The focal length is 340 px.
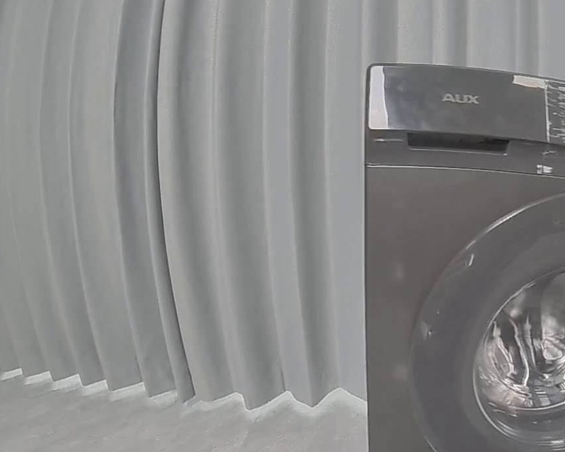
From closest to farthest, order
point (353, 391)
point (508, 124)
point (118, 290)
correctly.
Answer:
1. point (508, 124)
2. point (353, 391)
3. point (118, 290)

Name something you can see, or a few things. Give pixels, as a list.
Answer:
- machine (548, 290)

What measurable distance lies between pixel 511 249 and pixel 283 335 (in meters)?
0.829

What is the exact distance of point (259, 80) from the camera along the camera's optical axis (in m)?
1.006

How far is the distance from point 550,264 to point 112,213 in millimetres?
1193

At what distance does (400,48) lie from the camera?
0.886 metres

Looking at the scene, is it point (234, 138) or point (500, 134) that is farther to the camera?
point (234, 138)

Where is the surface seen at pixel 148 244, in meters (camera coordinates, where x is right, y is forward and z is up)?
(-0.429, 1.130, -0.047)

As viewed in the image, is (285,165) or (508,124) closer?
(508,124)

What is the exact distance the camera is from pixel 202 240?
3.574 feet

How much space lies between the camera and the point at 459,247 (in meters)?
0.377

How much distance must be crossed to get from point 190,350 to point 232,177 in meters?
0.558

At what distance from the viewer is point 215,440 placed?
92.8 cm

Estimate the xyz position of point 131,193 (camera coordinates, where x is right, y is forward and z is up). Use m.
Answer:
(-0.474, 1.113, 0.112)

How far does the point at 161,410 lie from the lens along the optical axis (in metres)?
1.119

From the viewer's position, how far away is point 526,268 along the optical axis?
331 millimetres

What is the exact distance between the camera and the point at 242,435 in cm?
93.5

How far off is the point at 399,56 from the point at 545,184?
0.695m
